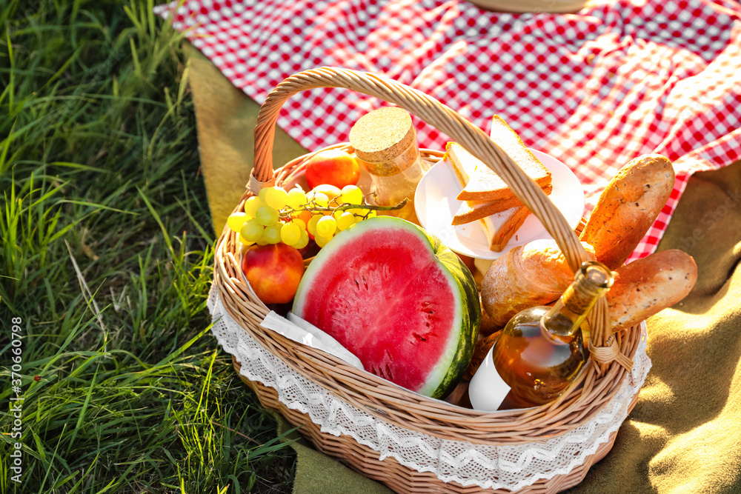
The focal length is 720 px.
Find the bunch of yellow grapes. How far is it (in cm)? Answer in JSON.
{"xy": [299, 215], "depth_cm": 82.2}
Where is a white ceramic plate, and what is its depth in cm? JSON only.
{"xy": [470, 234], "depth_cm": 84.1}
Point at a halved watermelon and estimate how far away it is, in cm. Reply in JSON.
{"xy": [395, 304], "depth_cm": 73.3}
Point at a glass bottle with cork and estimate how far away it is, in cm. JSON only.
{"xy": [540, 348], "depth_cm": 64.0}
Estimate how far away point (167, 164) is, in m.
1.17
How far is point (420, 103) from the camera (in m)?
0.67
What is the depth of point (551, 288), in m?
0.69
